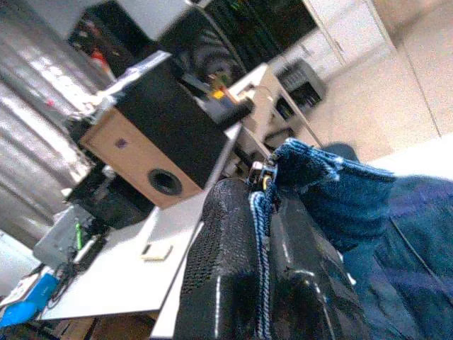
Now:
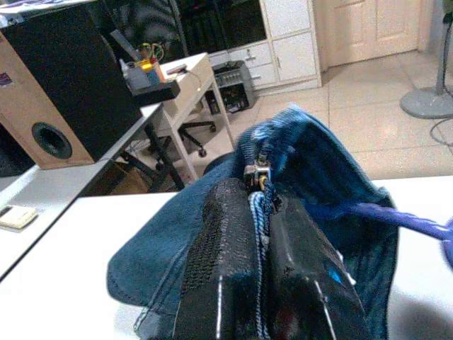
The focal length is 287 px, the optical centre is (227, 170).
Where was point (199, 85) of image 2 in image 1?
[269, 95]
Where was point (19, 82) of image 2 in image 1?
[133, 142]
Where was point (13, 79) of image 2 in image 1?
[128, 141]
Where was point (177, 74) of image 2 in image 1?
[246, 91]
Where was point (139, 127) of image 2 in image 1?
[229, 150]
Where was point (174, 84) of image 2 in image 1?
[248, 102]
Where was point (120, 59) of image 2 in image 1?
[195, 96]
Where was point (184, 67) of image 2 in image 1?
[250, 84]
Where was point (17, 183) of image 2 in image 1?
[148, 224]
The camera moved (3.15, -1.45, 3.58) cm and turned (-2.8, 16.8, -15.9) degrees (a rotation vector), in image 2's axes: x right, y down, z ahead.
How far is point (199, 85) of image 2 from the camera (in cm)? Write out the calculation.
Match in image 1: (269, 95)
Lens distortion: small
Corrected for the turn = (269, 95) rotated by (2.8, -16.8, 15.9) degrees = (206, 84)
Shift in x = 206 − 199 = 7 px, too small to triangulate
Estimated depth ≈ 125.9 cm
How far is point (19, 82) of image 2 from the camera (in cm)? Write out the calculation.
Match in image 1: (133, 142)
Lens distortion: small
Corrected for the turn = (133, 142) rotated by (2.8, -16.8, 15.9) degrees = (43, 81)
Shift in x = 43 − 19 = 24 px
Pixels from centre = 43 − 227 = -184 px
Depth = (focal length × move right − pixels from centre × move ahead) ÷ shift = (287 × 3.15 − (-184) × 3.58) ÷ 24 = (904.05 − (-658.72)) ÷ 24 = 1562.77 ÷ 24 = 65.1 cm
